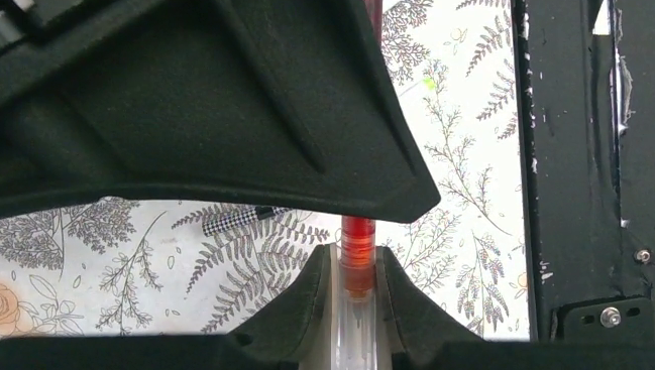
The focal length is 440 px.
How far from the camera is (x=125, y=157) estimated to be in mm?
90

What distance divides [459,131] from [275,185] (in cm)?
20.9

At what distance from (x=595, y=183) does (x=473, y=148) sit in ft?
0.303

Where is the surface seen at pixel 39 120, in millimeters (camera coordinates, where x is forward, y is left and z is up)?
(78, 49, 11)

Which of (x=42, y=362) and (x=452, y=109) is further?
(x=452, y=109)

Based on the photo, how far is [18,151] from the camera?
0.272 feet

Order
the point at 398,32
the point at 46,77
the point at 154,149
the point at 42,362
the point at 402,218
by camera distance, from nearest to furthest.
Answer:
1. the point at 42,362
2. the point at 46,77
3. the point at 154,149
4. the point at 402,218
5. the point at 398,32

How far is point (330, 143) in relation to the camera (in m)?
0.104

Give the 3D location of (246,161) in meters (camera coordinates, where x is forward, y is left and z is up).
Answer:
(0.099, 0.018, 0.005)

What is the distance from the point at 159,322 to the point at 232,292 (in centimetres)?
5.0

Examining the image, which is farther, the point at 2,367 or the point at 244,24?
the point at 244,24

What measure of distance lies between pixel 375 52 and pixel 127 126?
0.172 ft

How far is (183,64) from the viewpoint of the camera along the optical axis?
89 mm

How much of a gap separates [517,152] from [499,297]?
10.2 centimetres

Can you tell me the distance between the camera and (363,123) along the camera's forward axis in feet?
0.344

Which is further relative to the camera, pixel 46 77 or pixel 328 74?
pixel 328 74

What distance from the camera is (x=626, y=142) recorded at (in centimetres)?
28.2

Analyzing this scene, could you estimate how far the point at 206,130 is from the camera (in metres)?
0.094

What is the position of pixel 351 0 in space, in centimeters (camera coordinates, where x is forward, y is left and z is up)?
(8.5, -0.5, 3.6)

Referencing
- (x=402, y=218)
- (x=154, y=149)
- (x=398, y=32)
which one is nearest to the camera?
(x=154, y=149)

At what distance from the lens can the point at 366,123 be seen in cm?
10.5

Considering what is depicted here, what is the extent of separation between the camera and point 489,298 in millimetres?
294

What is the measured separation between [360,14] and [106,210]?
0.247 m
